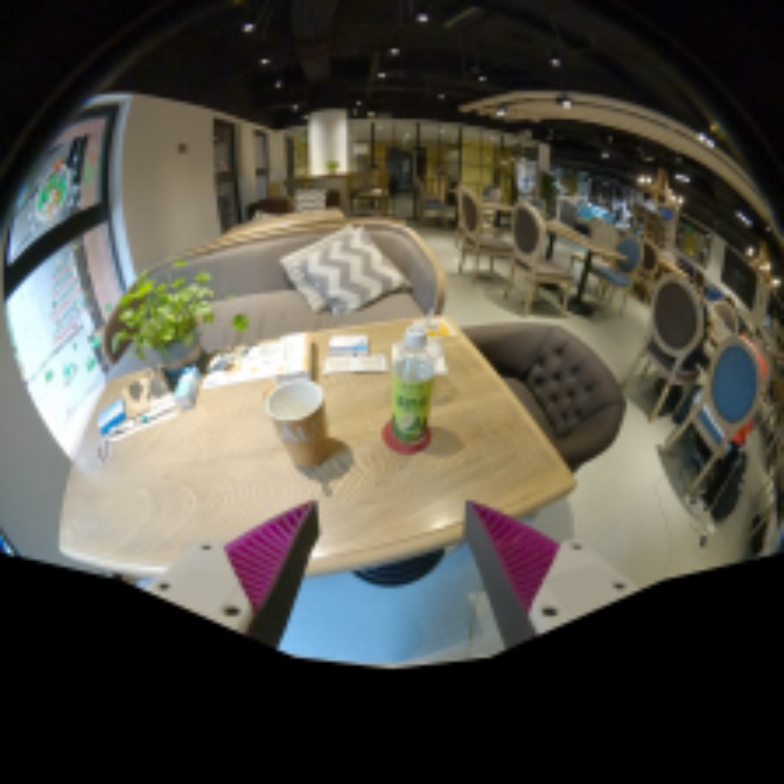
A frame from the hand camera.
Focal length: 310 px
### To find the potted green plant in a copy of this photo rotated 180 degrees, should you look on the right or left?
right

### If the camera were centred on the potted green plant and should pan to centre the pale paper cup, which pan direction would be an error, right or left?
left

